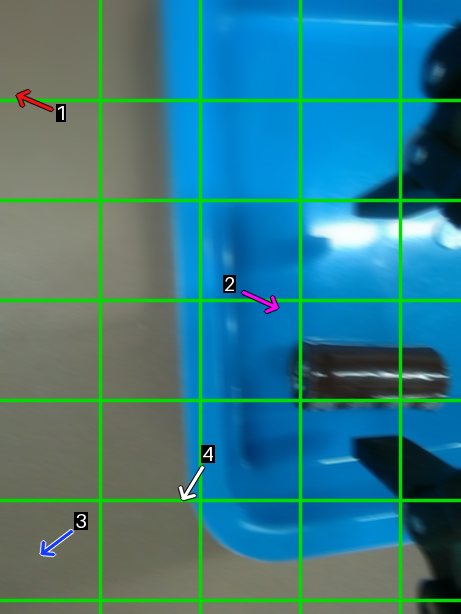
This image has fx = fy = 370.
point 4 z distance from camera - 17.0 cm.
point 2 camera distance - 17.5 cm.
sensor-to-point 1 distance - 16.3 cm.
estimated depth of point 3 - 16.2 cm.
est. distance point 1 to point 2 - 14.9 cm.
